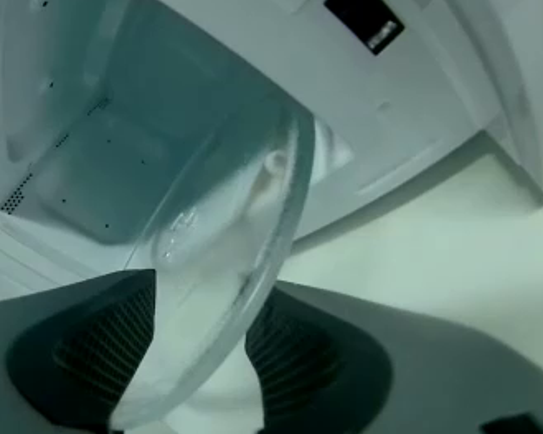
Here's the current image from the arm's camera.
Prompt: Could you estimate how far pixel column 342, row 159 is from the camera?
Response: About 10.0 cm.

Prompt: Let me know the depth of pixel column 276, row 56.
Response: 6.5 cm, roughly.

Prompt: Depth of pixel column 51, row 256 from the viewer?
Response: 21.7 cm, roughly.

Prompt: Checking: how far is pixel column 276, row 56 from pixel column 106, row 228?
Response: It comes to 31.5 cm.

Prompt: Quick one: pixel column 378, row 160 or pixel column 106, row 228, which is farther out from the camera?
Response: That would be pixel column 106, row 228.

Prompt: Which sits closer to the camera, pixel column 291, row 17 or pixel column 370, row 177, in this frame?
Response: Going with pixel column 291, row 17.

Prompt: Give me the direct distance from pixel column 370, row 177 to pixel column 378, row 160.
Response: Best guess: 0.9 cm.

